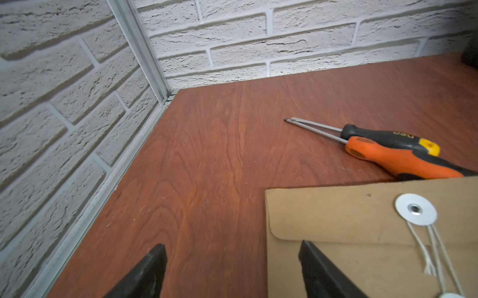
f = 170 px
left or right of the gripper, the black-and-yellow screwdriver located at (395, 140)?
Looks like right.
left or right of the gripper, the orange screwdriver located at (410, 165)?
Looks like right.
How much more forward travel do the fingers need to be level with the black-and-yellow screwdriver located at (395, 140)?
4.3 inches ahead.
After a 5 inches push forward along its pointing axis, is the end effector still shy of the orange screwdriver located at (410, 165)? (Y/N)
N.
